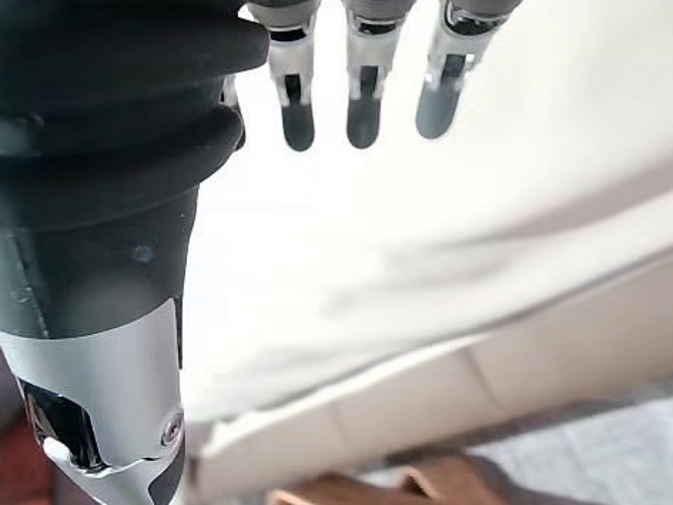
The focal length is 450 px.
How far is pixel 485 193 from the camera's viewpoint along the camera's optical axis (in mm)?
318

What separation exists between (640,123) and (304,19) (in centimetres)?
23.9

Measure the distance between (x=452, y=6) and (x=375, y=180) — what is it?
23.2 cm

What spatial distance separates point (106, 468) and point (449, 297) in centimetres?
35.1

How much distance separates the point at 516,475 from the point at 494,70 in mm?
601

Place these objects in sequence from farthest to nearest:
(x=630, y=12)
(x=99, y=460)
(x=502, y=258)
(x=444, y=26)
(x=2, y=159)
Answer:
(x=502, y=258)
(x=630, y=12)
(x=444, y=26)
(x=99, y=460)
(x=2, y=159)

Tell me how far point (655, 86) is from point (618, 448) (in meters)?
0.50

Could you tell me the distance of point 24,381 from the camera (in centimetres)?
6.7

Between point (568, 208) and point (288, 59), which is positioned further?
point (568, 208)

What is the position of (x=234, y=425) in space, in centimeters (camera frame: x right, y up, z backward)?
(-16.7, -28.8, -73.0)

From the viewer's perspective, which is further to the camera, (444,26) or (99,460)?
(444,26)

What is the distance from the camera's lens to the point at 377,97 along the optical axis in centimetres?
16.0

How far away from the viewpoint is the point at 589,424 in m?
0.61

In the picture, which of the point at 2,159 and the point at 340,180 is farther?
the point at 340,180

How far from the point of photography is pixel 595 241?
1.135ft

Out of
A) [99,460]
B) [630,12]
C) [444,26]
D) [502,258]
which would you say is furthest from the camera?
[502,258]

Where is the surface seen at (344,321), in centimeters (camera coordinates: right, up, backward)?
(0.9, -6.6, -42.8)

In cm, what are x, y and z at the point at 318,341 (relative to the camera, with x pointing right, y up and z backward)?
(-1.6, -9.0, -45.1)

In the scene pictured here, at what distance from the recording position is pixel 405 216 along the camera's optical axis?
1.140ft

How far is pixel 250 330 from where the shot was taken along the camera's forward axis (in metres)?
0.46

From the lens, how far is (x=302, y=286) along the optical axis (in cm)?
41.3

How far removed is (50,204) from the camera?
0.170 ft

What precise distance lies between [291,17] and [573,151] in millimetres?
235
